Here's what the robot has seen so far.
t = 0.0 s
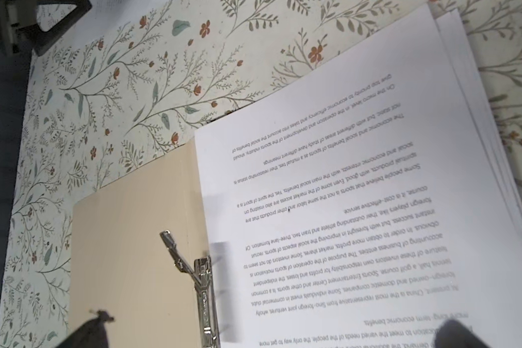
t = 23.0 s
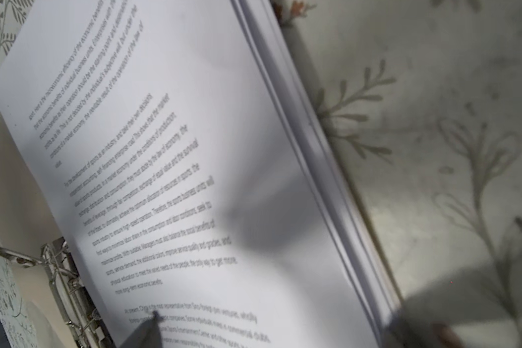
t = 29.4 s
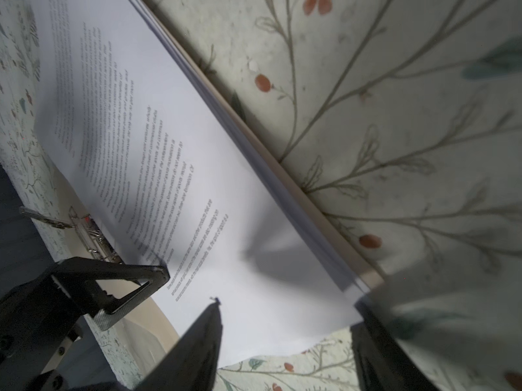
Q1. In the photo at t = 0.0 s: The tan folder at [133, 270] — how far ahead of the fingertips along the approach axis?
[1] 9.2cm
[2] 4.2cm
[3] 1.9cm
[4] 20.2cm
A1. [4]

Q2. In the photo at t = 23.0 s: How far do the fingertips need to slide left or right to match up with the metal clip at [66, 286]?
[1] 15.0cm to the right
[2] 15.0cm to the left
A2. [2]

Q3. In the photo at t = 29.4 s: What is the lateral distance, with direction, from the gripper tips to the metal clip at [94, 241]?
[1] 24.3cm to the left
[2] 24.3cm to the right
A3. [1]

